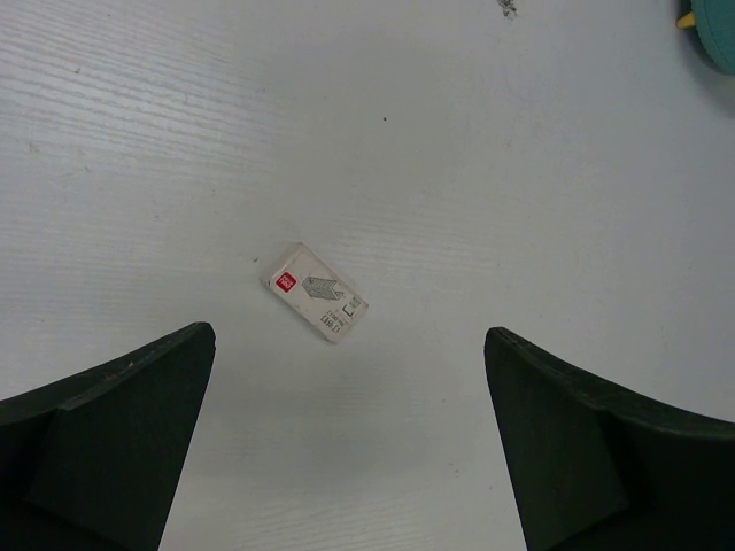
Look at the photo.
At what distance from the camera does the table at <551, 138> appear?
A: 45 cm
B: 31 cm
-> B
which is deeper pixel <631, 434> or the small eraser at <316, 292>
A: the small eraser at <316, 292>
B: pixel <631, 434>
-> A
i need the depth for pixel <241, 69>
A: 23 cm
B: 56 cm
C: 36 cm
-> A
